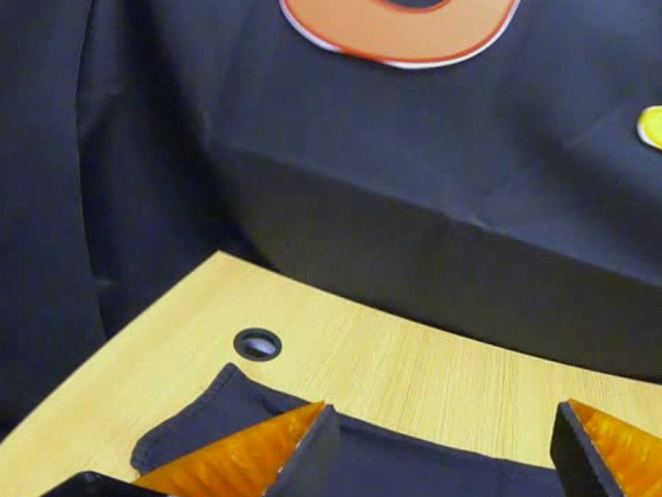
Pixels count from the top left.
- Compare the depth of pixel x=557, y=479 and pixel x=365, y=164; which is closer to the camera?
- pixel x=557, y=479
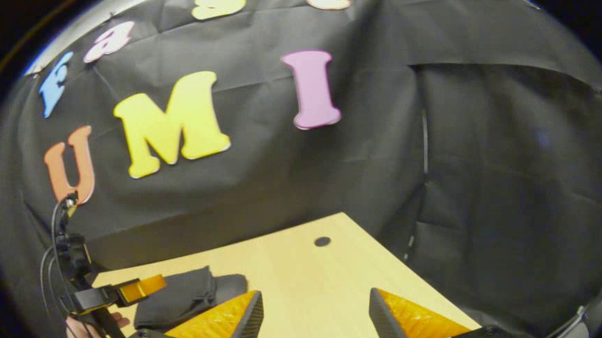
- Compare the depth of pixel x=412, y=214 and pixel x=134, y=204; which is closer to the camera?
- pixel x=134, y=204
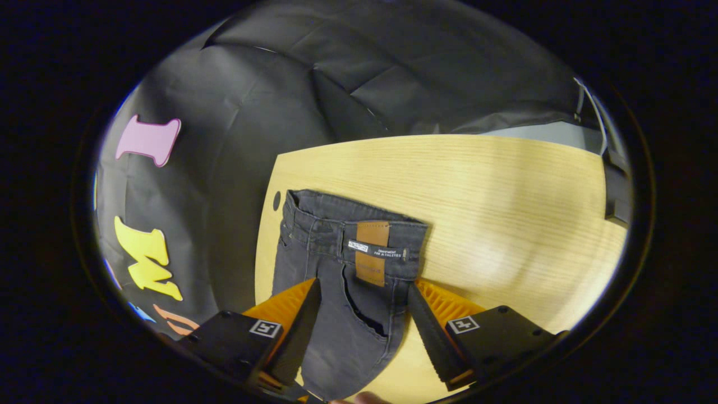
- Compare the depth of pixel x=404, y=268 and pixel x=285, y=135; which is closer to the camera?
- pixel x=404, y=268
